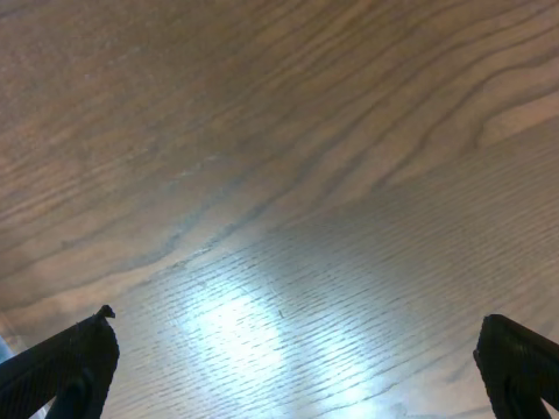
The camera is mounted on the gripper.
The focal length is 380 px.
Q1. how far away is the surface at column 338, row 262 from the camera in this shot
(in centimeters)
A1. It's roughly 27.7 centimeters from the lens.

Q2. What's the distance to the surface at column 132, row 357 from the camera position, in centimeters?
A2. It's roughly 29.7 centimeters from the lens.

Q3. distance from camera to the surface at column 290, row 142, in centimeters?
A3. It's about 25.4 centimeters away.

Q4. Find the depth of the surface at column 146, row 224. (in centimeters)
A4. The camera is 26.8 centimeters from the surface at column 146, row 224.

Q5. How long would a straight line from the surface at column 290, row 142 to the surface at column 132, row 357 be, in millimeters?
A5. About 206 millimeters apart.

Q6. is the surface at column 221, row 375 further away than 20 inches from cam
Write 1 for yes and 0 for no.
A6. 0

